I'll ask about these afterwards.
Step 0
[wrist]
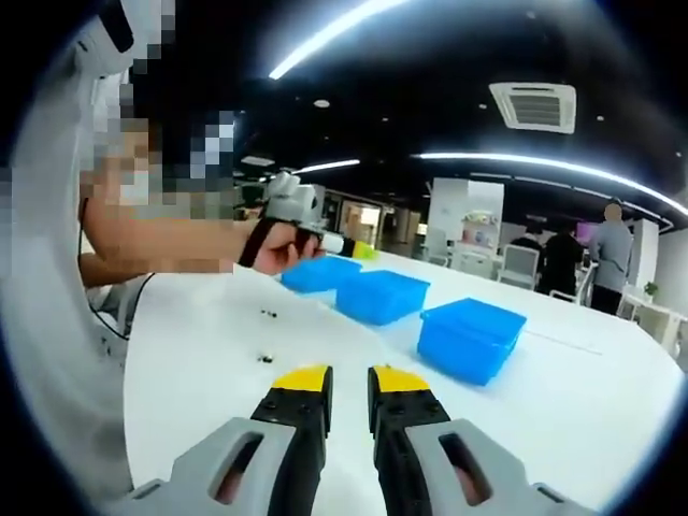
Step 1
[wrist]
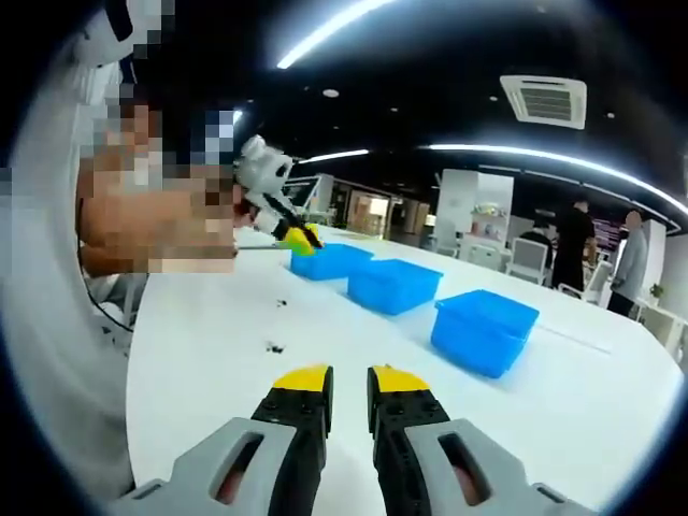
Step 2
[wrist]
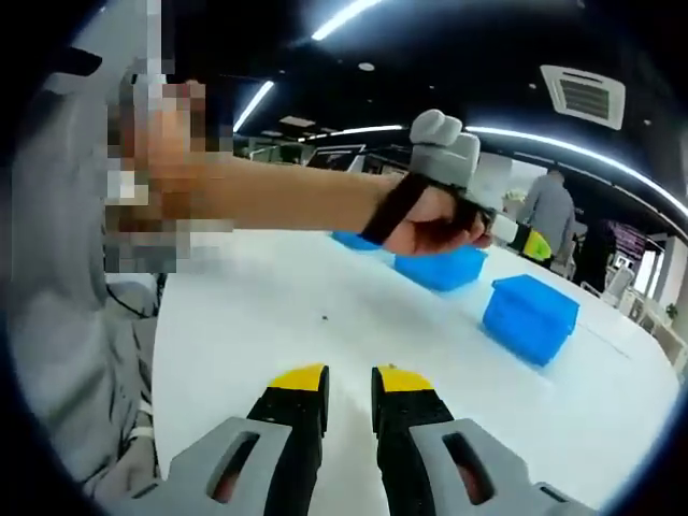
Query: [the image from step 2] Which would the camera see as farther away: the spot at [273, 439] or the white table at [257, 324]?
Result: The white table at [257, 324] is deeper.
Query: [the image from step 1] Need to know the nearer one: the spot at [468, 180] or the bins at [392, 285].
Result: The bins at [392, 285], it seems.
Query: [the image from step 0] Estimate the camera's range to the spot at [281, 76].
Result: Roughly 199.1 centimeters from the viewpoint.
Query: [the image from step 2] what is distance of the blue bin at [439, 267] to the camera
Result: The depth is 31.4 centimeters.
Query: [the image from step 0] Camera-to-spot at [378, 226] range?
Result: Maybe 464.7 centimeters.
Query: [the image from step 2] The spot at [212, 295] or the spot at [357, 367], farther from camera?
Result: The spot at [212, 295] is further away.
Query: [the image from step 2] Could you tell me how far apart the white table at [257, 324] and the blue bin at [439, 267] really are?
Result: 25.4 centimeters
